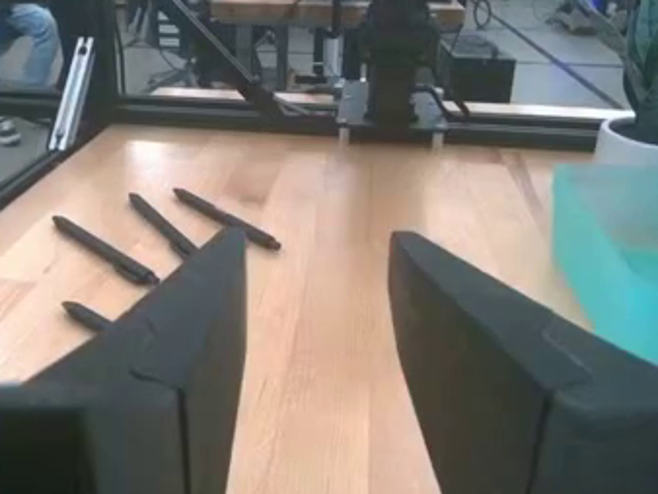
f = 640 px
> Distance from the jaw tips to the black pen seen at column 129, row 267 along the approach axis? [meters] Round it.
0.30
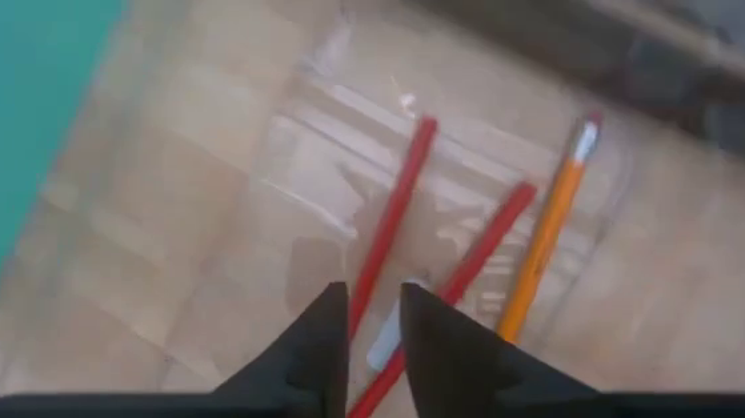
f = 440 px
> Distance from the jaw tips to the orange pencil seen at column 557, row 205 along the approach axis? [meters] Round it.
0.06
